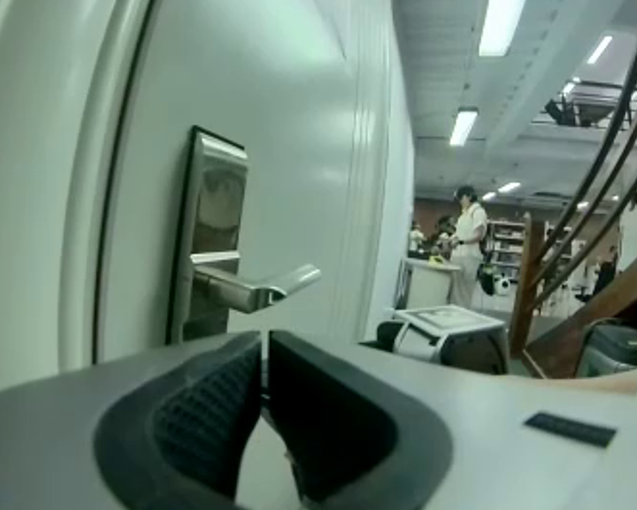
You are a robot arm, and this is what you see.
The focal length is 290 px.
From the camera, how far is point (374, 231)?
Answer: 100.0 centimeters
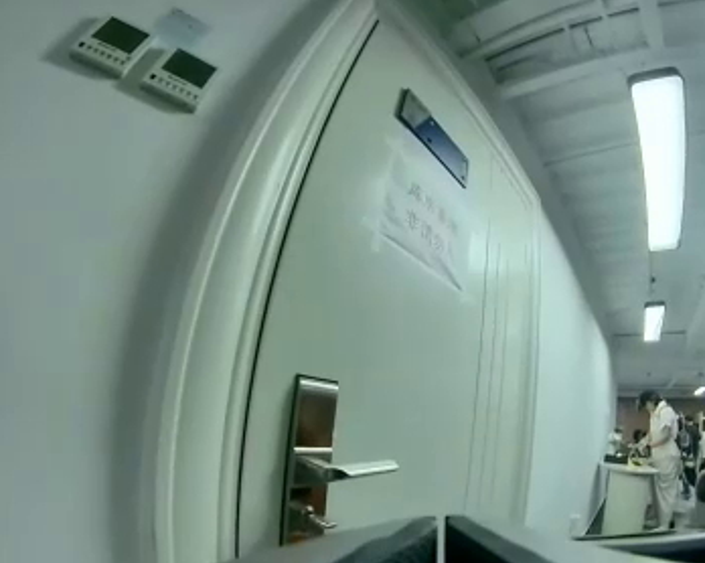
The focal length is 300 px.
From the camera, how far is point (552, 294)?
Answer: 128.8 centimeters
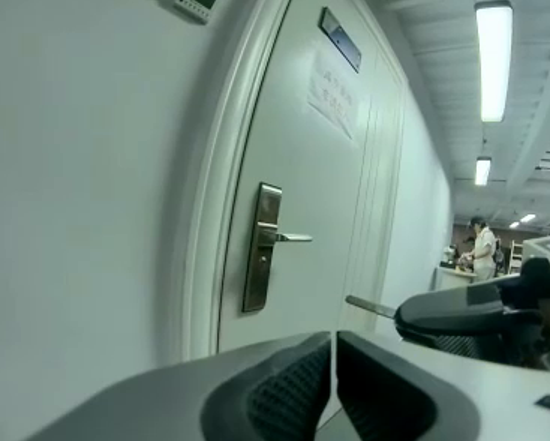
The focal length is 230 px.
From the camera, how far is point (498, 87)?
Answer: 91.6 centimeters
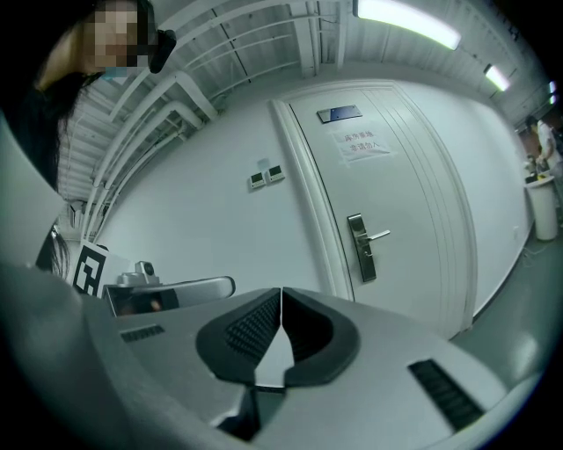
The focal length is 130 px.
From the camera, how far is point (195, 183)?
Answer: 83.6 centimeters
